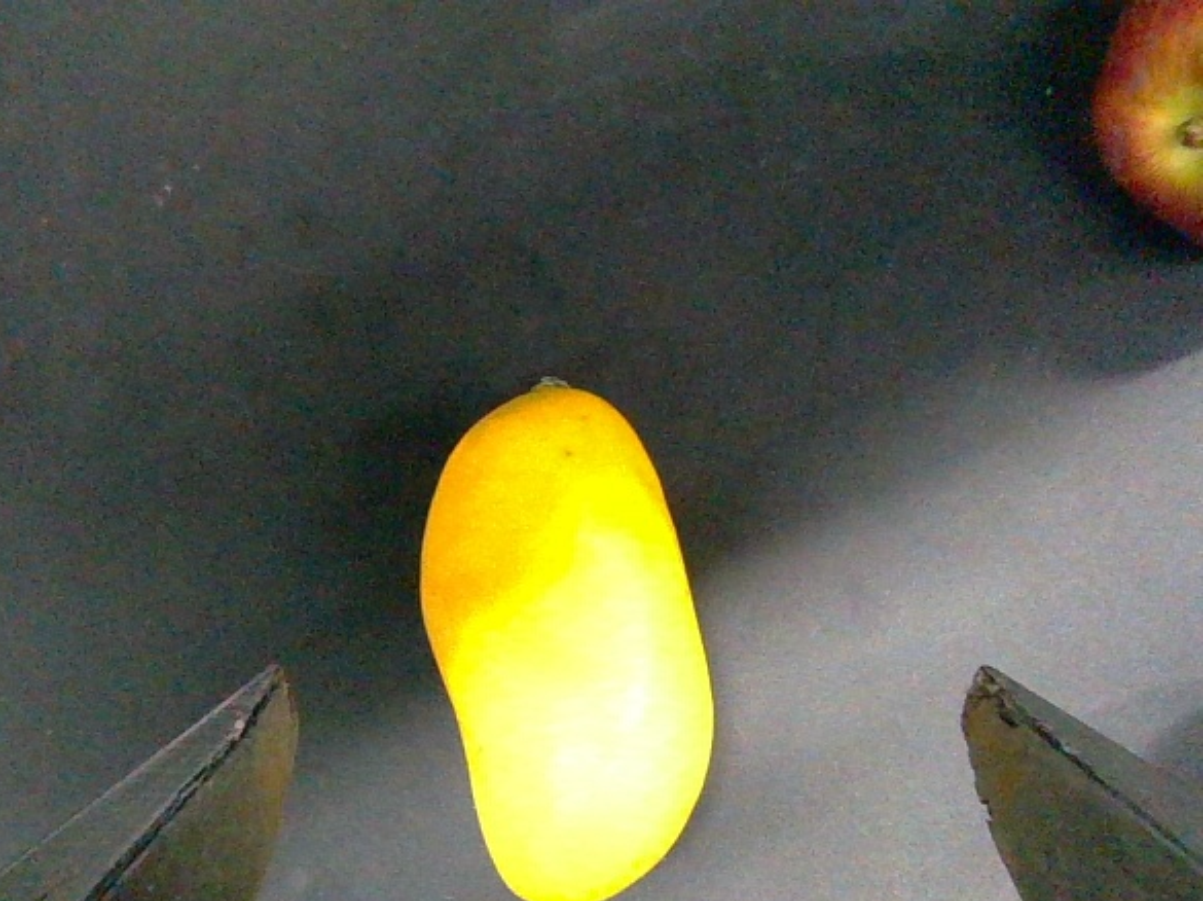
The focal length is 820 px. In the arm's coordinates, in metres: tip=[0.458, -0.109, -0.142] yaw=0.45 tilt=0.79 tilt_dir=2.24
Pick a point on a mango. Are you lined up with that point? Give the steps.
Mango: pixel (556, 587)
Where the gripper would land, going straight down: (654, 695)
Gap right in the picture ~ -0.019 m
Gap up in the picture ~ 0.021 m
Picture right, in the arm's axes = (cos(yaw), sin(yaw)) = (cos(0.45), sin(0.45)) = (0.900, 0.435)
Picture up, in the arm's axes = (-sin(yaw), cos(yaw)) = (-0.435, 0.900)
Move = gap right * picture right + gap up * picture up = -0.019 * (0.900, 0.435) + 0.021 * (-0.435, 0.900) = (-0.026, 0.011) m
Target = tip + move = (0.458, -0.109) + (-0.026, 0.011) = (0.432, -0.098) m
Length of the move = sqrt((-0.026)**2 + 0.011**2) = 0.028 m
Lined up (within 0.02 m)? 0.028 >= 0.02, so no
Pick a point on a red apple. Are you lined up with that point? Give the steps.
Red apple: pixel (1150, 83)
Where the gripper would land, going straight down: (654, 695)
Gap right in the picture ~ 0.111 m
Gap up in the picture ~ 0.133 m
Picture right, in the arm's axes = (cos(yaw), sin(yaw)) = (cos(0.45), sin(0.45)) = (0.900, 0.435)
Picture up, in the arm's axes = (-sin(yaw), cos(yaw)) = (-0.435, 0.900)
Move = gap right * picture right + gap up * picture up = 0.111 * (0.900, 0.435) + 0.133 * (-0.435, 0.900) = (0.042, 0.168) m
Target = tip + move = (0.458, -0.109) + (0.042, 0.168) = (0.500, 0.059) m
Length of the move = sqrt(0.042**2 + 0.168**2) = 0.173 m
Lined up (within 0.02 m)? 0.173 >= 0.02, so no
